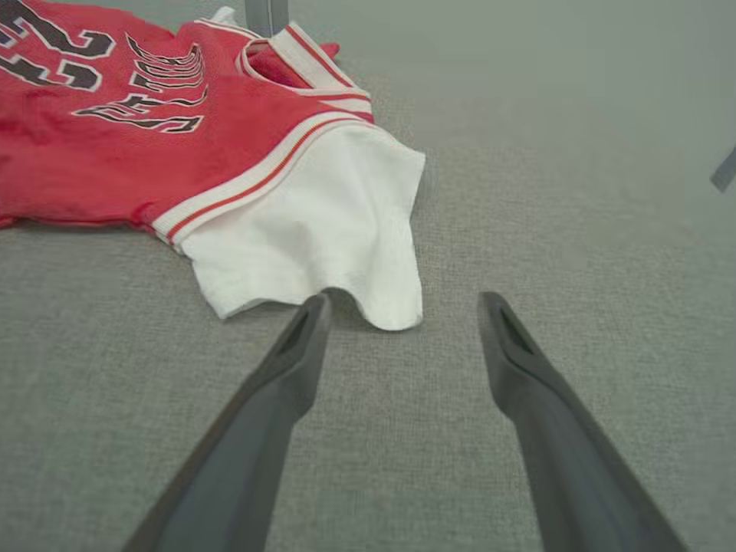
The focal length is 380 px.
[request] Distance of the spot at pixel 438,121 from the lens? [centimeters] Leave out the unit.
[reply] 29.6
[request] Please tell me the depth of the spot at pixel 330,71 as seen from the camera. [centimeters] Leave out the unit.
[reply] 26.1
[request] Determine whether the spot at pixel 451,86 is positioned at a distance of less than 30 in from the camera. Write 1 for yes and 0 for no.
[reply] 1
